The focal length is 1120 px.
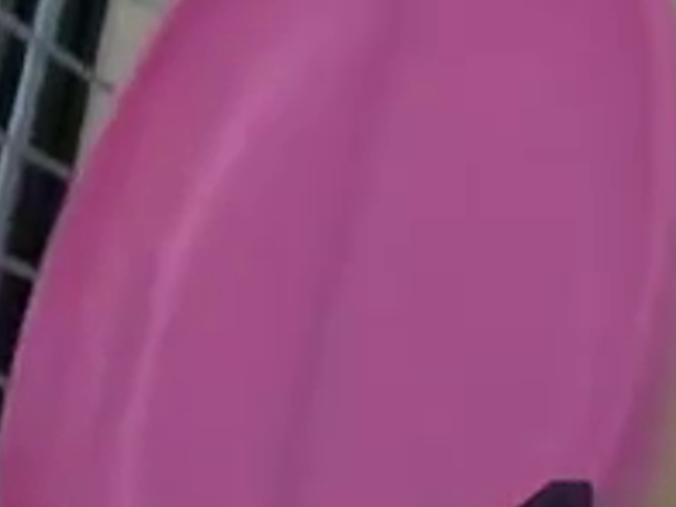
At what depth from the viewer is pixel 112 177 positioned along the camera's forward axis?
0.27m

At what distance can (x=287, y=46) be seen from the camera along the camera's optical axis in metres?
0.26

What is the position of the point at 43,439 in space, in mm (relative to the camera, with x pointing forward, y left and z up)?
(258, 62, -41)

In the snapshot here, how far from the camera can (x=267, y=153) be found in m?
0.26

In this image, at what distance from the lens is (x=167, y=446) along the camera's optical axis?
24.9cm

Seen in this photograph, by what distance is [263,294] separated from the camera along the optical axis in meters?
0.24

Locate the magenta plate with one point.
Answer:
(377, 287)

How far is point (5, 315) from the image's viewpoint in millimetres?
326

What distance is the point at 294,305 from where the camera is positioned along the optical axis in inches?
9.34

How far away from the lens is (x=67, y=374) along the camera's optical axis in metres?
0.26

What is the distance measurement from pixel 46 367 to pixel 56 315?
0.47 inches

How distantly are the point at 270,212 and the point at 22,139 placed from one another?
0.362 ft

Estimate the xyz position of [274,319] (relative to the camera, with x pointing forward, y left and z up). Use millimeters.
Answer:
(241, 12, -14)
